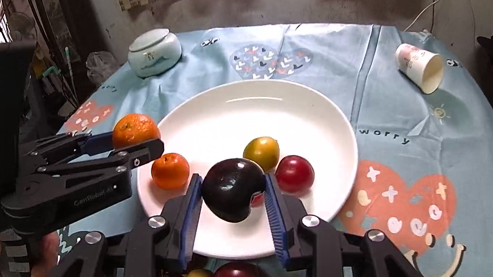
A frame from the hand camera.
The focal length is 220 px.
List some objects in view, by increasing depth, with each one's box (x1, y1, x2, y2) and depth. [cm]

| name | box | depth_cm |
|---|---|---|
| red cherry tomato | [275, 155, 315, 194] | 19.6 |
| white plate | [137, 80, 358, 259] | 32.0 |
| clear plastic bag | [86, 51, 120, 87] | 102.3 |

